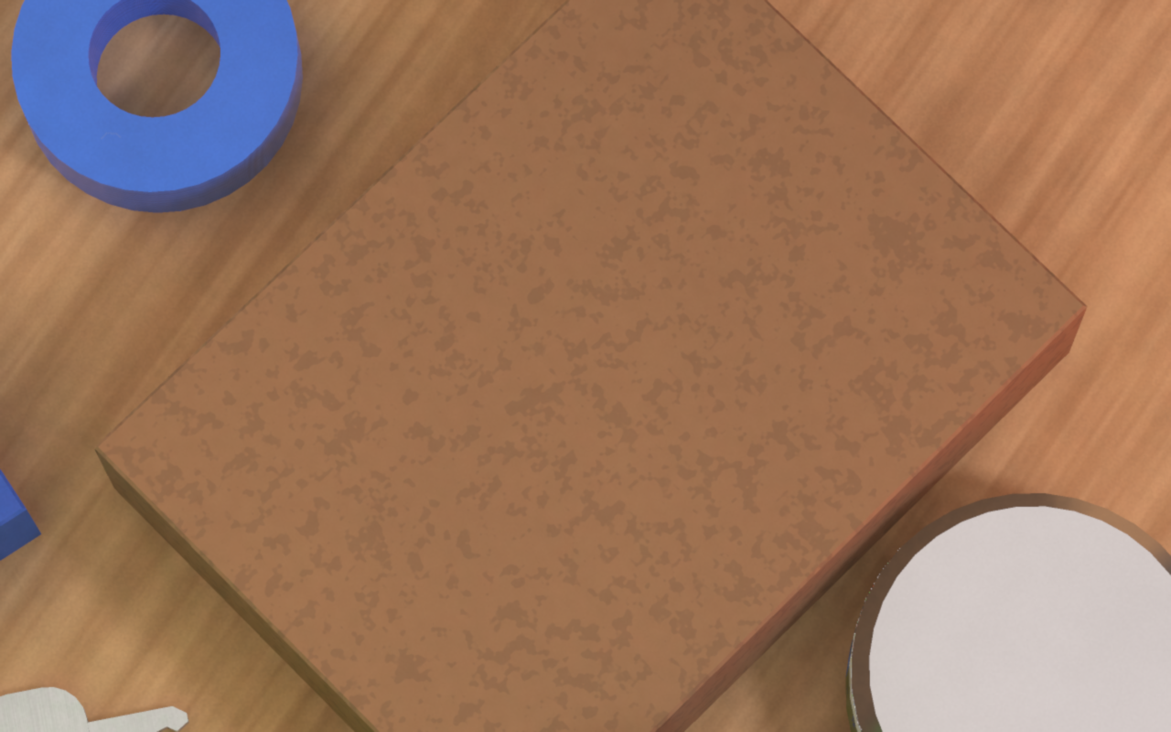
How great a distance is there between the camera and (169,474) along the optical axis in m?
1.091

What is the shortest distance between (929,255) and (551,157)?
9.1 cm

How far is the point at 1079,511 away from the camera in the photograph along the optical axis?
3.612ft

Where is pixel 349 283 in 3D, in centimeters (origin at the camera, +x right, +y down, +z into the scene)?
(-5.5, -1.9, 110.2)

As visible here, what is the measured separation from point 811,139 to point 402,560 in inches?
5.43

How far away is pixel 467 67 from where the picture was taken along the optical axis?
3.815 ft

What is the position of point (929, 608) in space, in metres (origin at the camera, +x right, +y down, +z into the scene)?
(0.079, 0.056, 1.095)

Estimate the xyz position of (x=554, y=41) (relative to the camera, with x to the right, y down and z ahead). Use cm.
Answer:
(-0.7, -7.6, 111.5)

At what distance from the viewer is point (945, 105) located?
116.0 cm

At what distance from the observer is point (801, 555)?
42.76 inches

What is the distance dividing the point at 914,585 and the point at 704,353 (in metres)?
0.072

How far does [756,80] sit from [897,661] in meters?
0.140

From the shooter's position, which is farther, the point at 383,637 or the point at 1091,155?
the point at 1091,155

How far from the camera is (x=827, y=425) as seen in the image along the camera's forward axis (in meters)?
1.093

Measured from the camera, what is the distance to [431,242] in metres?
1.104

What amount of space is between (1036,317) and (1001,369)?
0.049 ft

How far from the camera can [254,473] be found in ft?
3.580

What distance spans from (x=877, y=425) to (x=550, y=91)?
0.110 metres

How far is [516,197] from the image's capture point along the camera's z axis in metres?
1.106
